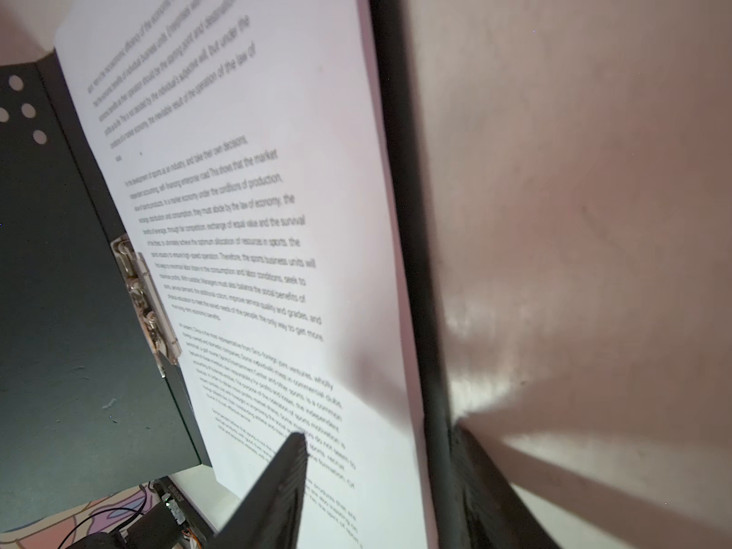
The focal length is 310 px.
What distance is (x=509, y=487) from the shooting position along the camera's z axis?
68 millimetres

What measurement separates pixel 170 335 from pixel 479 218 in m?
0.21

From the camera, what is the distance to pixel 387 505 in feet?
0.38

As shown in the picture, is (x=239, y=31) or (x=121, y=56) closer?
(x=239, y=31)

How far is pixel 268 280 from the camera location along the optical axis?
0.362 ft

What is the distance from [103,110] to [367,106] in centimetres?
15.6

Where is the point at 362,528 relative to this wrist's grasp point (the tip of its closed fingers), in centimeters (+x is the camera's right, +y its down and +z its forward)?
(-0.3, 5.2, 3.9)

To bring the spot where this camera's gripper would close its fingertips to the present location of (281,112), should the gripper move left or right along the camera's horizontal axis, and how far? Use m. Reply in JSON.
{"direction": "left", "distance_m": 0.024}

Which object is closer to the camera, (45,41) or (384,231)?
(384,231)

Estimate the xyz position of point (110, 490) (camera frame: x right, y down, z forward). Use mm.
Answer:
(-211, 168, 263)

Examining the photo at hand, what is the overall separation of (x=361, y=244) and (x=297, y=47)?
0.147ft

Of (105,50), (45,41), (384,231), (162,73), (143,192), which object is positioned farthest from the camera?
(45,41)

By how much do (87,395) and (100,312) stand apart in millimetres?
63

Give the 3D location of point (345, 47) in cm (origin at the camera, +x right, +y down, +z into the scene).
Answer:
(-0.4, -4.5, 6.5)

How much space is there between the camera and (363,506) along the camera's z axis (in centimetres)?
12.6

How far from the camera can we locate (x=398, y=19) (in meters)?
0.06

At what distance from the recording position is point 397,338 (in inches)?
3.32

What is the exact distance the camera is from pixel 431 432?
95 millimetres

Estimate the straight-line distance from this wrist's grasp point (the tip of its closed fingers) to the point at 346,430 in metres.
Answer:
0.02

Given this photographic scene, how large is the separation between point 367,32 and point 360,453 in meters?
0.12

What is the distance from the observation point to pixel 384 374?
9.2cm

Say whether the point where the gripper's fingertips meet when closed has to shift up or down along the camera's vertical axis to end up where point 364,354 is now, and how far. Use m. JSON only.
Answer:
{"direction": "up", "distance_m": 0.027}

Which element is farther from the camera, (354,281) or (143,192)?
(143,192)

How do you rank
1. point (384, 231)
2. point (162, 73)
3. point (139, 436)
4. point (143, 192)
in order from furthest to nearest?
point (139, 436) → point (143, 192) → point (162, 73) → point (384, 231)

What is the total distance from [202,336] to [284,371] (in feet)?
0.23

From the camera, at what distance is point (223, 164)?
0.10 meters

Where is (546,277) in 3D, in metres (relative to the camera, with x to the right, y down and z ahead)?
(0.037, 0.001, 0.062)
